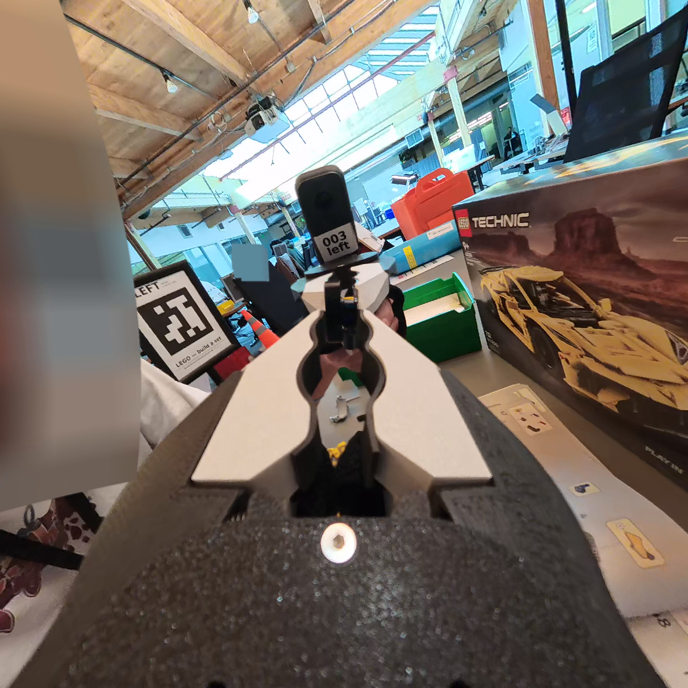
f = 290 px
Find the distance between point (x=283, y=62) and the camera.
A: 15.02 m
B: 4.20 m
C: 2.22 m
D: 7.95 m
Answer: B
What's the camera depth reading for point (x=574, y=447)?
A: 0.16 m
B: 0.31 m
Answer: B
hey which is further back, point (x=179, y=47) or point (x=296, y=93)
A: point (x=296, y=93)
B: point (x=179, y=47)
Answer: A
Need depth of point (x=243, y=48) from the camera.
A: 3.77 m
B: 6.59 m
Answer: A
closer one? point (x=250, y=107) / point (x=268, y=2)
A: point (x=250, y=107)
B: point (x=268, y=2)
Answer: B
How far apart, point to point, are point (x=243, y=48) and point (x=250, y=107)?
A: 1.30 m
B: 0.90 m
C: 0.62 m
Answer: C
